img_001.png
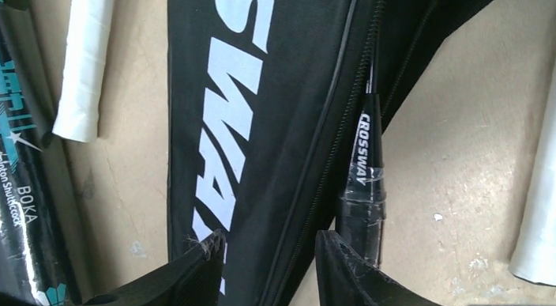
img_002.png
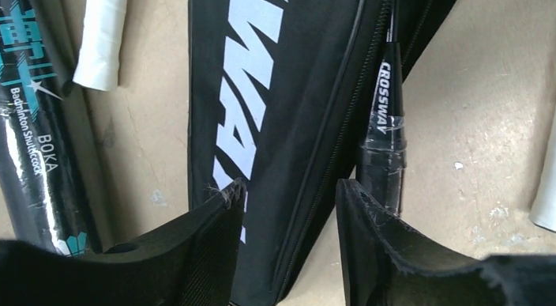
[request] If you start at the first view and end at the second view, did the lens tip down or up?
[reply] down
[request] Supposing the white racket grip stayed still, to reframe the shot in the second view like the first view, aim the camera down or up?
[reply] up
